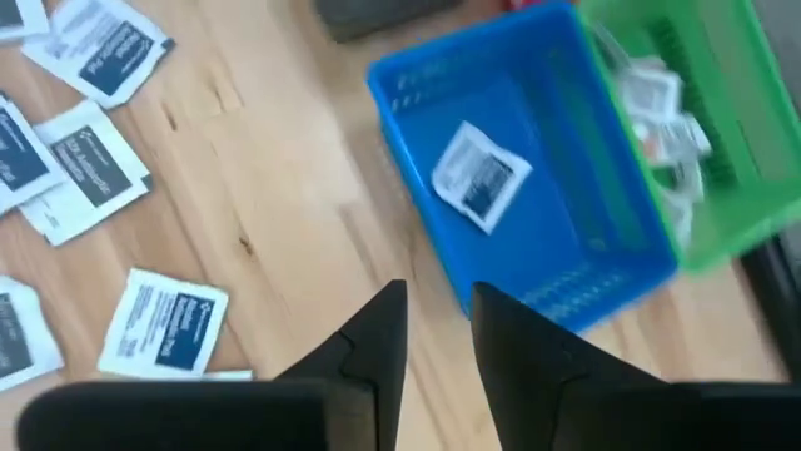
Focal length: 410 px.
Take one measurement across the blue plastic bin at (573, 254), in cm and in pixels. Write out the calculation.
Real size ~ 15.1 cm
Opposite edges: (462, 31), (585, 325)
Size in the image = sqrt((585 - 462)**2 + (325 - 31)**2) = 319 px
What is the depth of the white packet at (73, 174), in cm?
19.4
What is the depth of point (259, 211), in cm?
21.8
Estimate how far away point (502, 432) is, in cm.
8.3
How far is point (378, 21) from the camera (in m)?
0.229
